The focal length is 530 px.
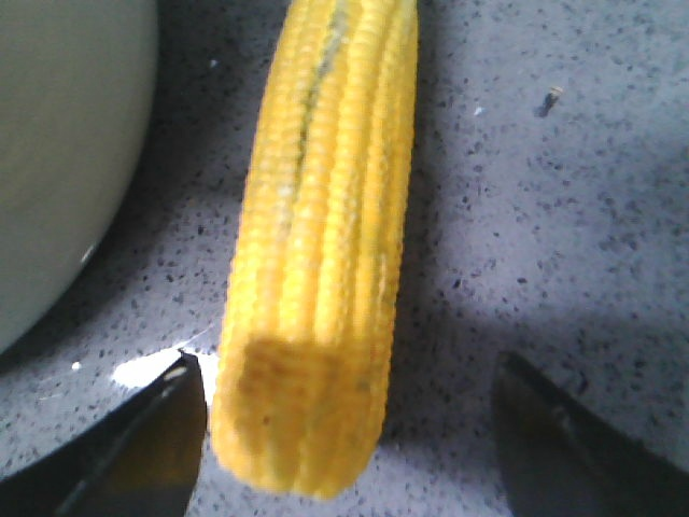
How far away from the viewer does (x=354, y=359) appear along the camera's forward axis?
13.4 cm

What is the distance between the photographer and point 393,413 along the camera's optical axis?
171 mm

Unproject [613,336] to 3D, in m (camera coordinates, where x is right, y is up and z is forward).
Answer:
(0.080, -0.027, 0.162)

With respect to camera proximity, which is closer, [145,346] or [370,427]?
[370,427]

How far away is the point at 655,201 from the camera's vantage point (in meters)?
0.164

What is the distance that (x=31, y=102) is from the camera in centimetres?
13.3

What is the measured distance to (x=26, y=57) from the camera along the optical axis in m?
0.128

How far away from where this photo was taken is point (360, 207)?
13.7 centimetres

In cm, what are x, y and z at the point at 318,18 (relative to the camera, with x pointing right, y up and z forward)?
(-0.8, 6.2, 14.4)

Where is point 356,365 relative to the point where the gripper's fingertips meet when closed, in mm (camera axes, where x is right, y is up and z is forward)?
(1, 2, 17)

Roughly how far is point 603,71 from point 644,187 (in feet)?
0.132

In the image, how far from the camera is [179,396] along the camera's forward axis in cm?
9.8

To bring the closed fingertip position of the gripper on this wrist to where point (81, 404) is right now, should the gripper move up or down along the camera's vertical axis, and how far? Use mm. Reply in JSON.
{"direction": "down", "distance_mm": 25}

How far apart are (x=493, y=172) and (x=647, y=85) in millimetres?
55

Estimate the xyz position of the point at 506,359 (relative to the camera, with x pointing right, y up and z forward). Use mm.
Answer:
(31, -22, 104)

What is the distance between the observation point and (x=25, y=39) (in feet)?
0.416

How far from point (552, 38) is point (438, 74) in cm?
3.9

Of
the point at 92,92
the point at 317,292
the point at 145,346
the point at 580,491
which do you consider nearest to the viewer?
the point at 580,491

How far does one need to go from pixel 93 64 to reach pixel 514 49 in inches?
5.20

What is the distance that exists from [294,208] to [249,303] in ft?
0.088

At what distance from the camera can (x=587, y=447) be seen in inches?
2.89

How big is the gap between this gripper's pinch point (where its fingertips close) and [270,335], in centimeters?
2.6

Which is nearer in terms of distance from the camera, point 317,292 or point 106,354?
point 317,292

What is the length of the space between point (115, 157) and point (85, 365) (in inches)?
3.09

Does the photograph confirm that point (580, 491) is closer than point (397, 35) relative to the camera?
Yes

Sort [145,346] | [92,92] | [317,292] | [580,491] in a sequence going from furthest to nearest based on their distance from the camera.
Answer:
[145,346], [92,92], [317,292], [580,491]

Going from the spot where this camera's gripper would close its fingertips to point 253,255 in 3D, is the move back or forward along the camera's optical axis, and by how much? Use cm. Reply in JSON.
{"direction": "forward", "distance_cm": 1.9}
